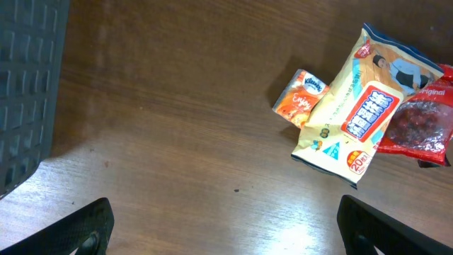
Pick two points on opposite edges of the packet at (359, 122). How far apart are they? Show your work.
Actual size ~ 21.1 cm
Endpoints: (329, 173), (405, 46)
Size in the image = sqrt((405 - 329)**2 + (173 - 46)**2) = 148 px
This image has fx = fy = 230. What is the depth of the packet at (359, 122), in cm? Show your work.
Distance = focal length * actual size / size in the image = 230 * 21.1 / 148 = 32.8 cm
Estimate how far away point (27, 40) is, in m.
0.246
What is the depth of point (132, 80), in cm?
34.4
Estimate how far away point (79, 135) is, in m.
0.355
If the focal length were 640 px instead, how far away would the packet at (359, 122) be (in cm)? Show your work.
Distance = focal length * actual size / size in the image = 640 * 21.1 / 148 = 91.2 cm
